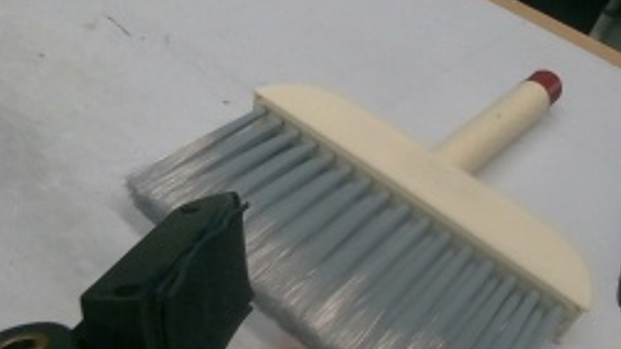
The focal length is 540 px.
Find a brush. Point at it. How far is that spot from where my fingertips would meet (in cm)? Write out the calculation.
Where the fingertips would meet: pixel (433, 239), depth ≈ 11.2 cm
Brush: pixel (416, 276), depth ≈ 18.8 cm
Ahead = object depth − fingertip depth = 18.8 − 11.2 = 7.6 cm
Right of the fingertips ≈ 0.0 cm
Down from the fingertips ≈ 1.7 cm
Total distance = √(ahead² + right² + down²) = √(7.6² + 0.0² + 1.7²) = 7.8 cm
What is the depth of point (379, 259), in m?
0.19
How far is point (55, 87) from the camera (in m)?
0.23
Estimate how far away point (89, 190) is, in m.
0.19
